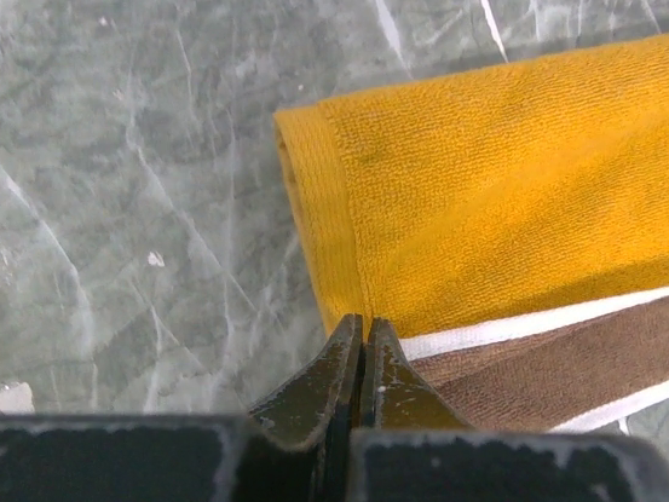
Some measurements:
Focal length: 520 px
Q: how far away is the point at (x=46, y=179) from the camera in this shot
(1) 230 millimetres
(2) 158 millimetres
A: 2
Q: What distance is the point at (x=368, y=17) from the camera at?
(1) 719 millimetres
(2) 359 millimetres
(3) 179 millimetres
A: 3
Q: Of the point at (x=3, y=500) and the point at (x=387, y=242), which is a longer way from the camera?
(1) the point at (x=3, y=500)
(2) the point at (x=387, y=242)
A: 2
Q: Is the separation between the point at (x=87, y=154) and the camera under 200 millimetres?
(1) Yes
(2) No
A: 1
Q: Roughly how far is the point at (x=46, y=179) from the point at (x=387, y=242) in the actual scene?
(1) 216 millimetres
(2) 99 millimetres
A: 2
